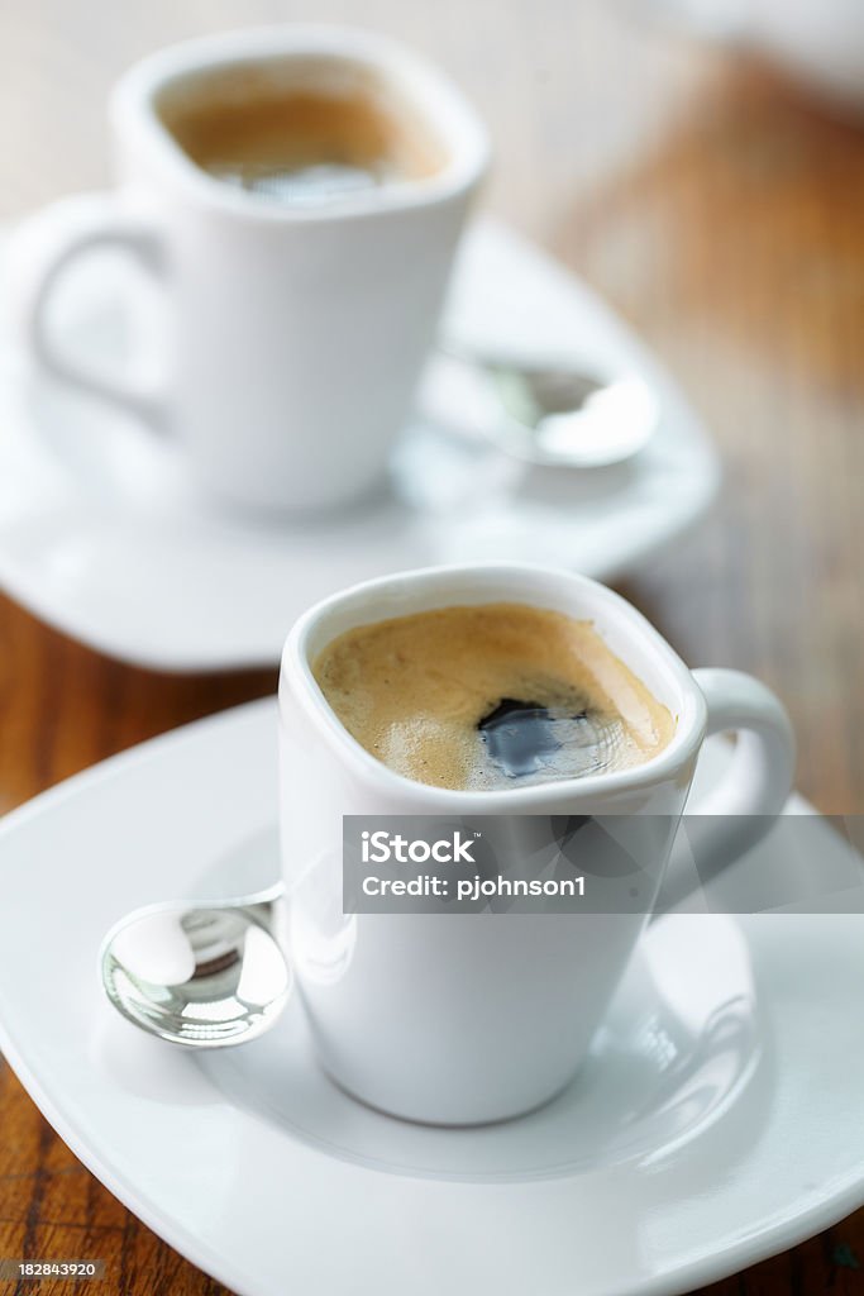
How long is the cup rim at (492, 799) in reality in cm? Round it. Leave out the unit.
6
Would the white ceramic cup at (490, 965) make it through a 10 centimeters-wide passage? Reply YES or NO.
YES.
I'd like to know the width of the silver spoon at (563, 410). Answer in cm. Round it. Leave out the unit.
2
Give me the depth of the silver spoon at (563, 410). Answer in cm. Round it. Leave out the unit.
50
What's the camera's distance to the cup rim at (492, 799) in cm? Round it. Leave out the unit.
31
